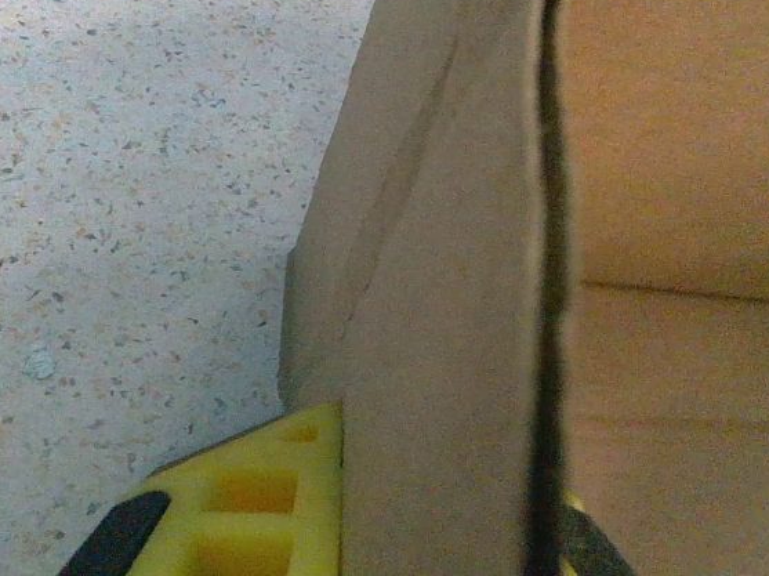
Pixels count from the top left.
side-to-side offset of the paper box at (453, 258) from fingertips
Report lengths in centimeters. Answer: Right by 1.1 cm.
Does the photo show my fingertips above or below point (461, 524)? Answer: Above.
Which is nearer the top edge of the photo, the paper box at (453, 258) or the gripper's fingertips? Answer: The paper box at (453, 258).
